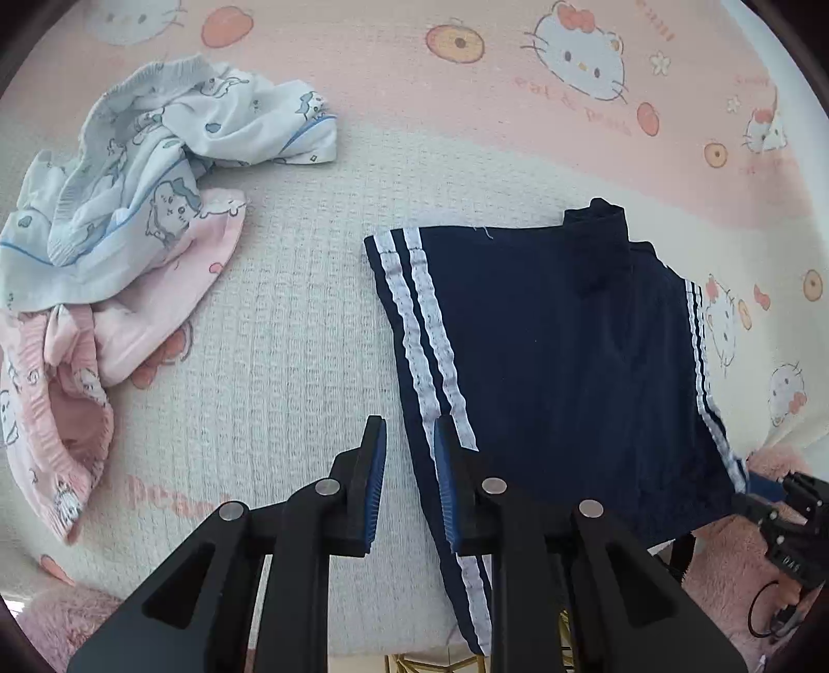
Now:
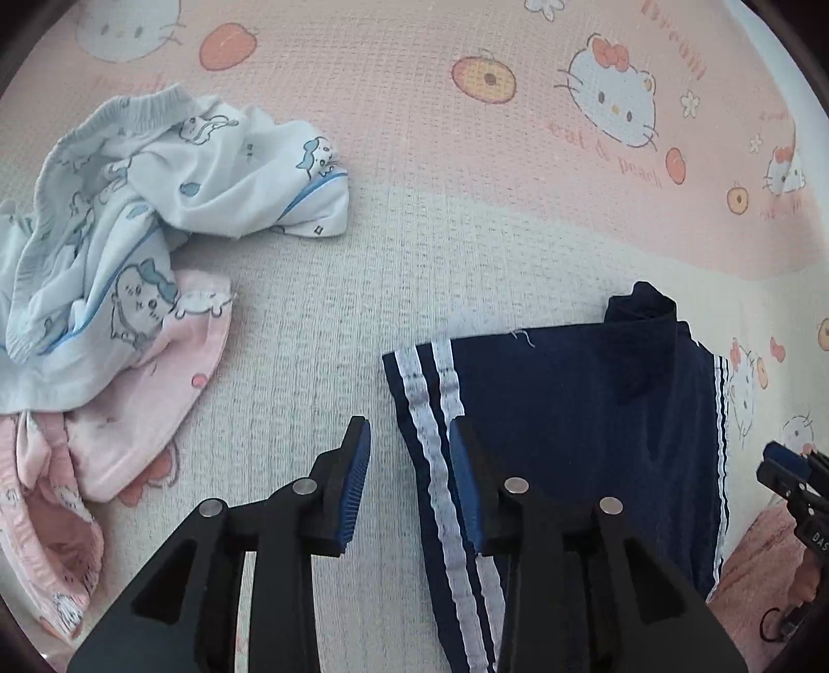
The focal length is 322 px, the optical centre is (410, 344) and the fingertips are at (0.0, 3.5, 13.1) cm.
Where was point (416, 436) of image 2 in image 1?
[391, 298]
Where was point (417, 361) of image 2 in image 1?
[392, 241]
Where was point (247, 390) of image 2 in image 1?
[255, 273]
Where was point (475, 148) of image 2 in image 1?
[446, 98]
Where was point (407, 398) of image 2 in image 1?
[384, 269]
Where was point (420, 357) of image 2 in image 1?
[394, 238]
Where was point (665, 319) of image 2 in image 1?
[611, 218]
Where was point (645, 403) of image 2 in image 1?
[606, 298]
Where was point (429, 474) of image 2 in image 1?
[404, 327]
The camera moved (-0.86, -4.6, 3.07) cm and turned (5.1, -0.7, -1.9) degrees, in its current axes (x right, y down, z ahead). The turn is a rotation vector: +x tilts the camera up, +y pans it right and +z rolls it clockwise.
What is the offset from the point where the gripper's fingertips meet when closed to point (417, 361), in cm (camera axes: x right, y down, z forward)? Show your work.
Match in image 1: (392, 241)
Lens distortion: small
Without the rotation = (392, 241) rotated by (-5.1, 0.7, 1.9) degrees = (399, 271)
Parallax in y = 271 - 361 = -90 px
Pixels from centre = 271 - 344 = -73 px
Depth = (focal length · move down - pixels from centre · move ahead) / parallax = (322 · (-4.6) - (-73) · 3.07) / (-90) = (-1481.2 - (-224.11)) / (-90) = -1257.09 / (-90) = 14.0 cm
Right of the camera = (x - centre x) · depth / focal length = (417 - 410) · 14.0 / 322 = 0.3 cm
Down from the camera = (y - centre y) · depth / focal length = (361 - 344) · 14.0 / 322 = 0.7 cm
Offset = (right, down, depth) - fingertips = (0.3, 0.7, 14.0) - (0.0, 3.5, 13.1) = (0.3, -2.8, 0.9) cm
Between the fingers? no
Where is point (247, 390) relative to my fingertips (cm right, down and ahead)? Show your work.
Match in image 1: (255, 273)
Lens distortion: too large to triangulate
Depth by eye ≈ 13.6 cm
Right of the camera ≈ -7.6 cm
Down from the camera ≈ 2.2 cm
Offset = (right, down, depth) - fingertips = (-7.6, 2.2, 13.6) - (0.0, 3.5, 13.1) = (-7.6, -1.3, 0.5) cm
Between the fingers? no
